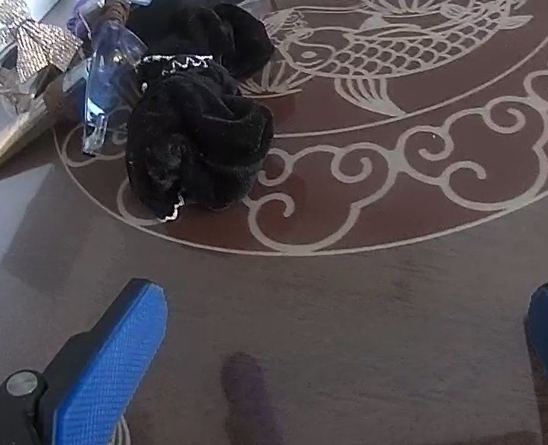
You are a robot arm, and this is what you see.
| real distance pixel (15, 309) to pixel (151, 415) | 84 mm. |
| pixel (68, 150) distance to camera | 216 mm. |
| pixel (230, 416) / pixel (68, 150) distance | 156 mm. |
| closest between pixel (198, 305) and pixel (349, 333) | Pixel (349, 333). |
| estimated depth of pixel (230, 416) | 122 mm. |
| measured depth of pixel (15, 309) | 172 mm. |
| pixel (151, 415) depth (from camera) | 129 mm. |
| pixel (445, 303) depth value | 119 mm. |
